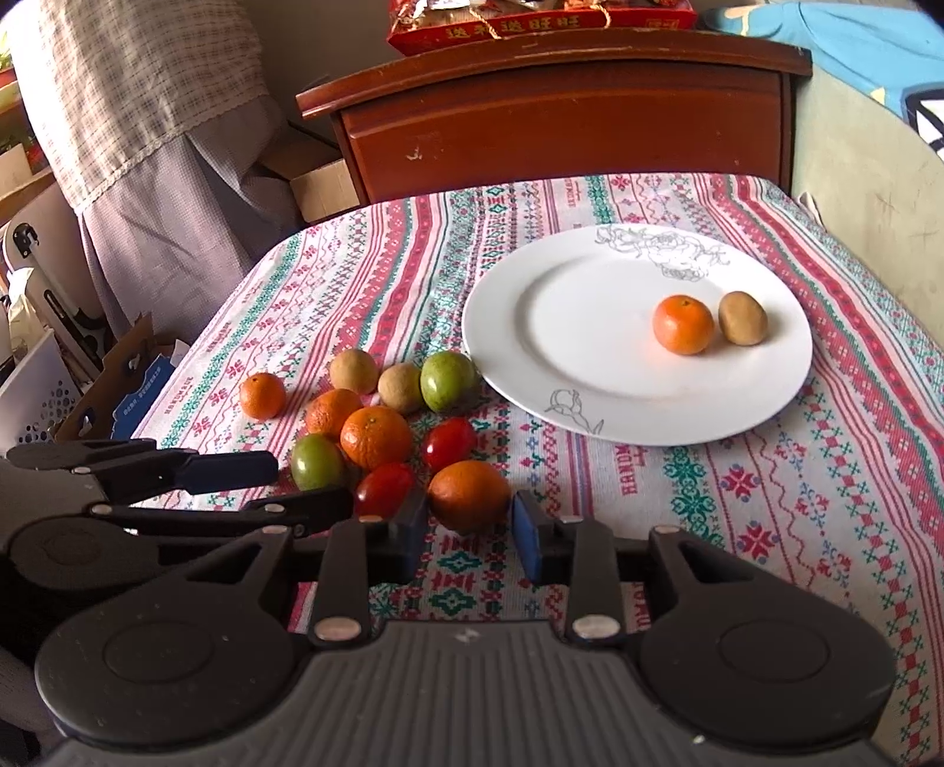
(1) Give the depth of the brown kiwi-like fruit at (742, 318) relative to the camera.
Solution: 19.3 cm or so.
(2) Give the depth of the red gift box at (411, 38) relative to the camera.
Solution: 44.1 cm or so.
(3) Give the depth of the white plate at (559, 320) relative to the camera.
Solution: 25.3 cm or so.
